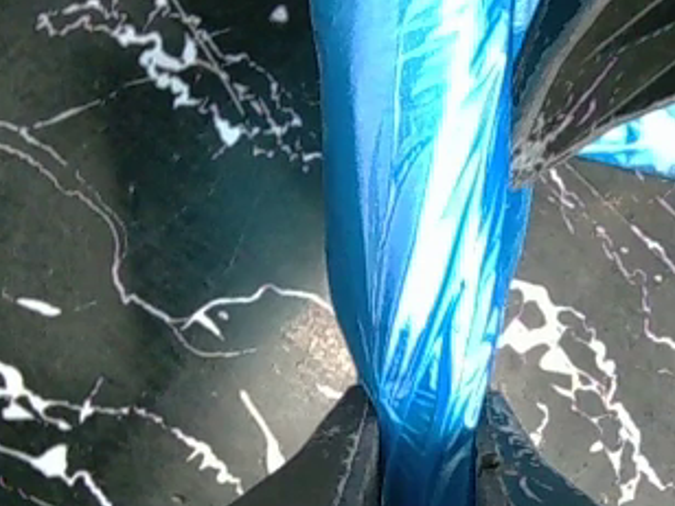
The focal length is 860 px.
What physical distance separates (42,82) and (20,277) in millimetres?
50

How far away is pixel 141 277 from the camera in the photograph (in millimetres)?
233

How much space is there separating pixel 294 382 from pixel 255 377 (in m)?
0.011

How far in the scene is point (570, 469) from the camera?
0.271 meters

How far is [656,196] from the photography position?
28.7 centimetres

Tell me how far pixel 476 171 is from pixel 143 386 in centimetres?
13.9

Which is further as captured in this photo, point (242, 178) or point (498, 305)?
point (242, 178)

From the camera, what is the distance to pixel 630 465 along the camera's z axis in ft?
0.914

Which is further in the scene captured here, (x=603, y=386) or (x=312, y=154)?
(x=603, y=386)

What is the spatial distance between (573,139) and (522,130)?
17 millimetres

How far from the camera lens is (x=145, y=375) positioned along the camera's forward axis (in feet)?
0.761

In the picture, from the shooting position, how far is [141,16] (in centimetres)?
23.7

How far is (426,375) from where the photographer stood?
0.398 ft

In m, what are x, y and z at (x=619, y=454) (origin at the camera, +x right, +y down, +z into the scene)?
(0.095, 0.068, 0.277)

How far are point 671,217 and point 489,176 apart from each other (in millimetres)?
190

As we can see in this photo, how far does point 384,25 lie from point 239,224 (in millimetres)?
129

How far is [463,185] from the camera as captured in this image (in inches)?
4.79

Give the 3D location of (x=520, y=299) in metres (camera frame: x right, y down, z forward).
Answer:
(0.058, 0.015, 0.268)

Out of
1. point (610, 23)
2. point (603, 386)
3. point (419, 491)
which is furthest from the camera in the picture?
point (603, 386)

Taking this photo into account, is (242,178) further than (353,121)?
Yes

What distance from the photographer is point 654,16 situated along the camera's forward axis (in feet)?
0.538

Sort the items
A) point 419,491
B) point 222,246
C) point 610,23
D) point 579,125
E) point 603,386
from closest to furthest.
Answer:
point 419,491 < point 610,23 < point 579,125 < point 222,246 < point 603,386

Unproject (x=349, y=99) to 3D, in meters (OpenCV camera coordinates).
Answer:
(0.002, -0.022, 0.123)
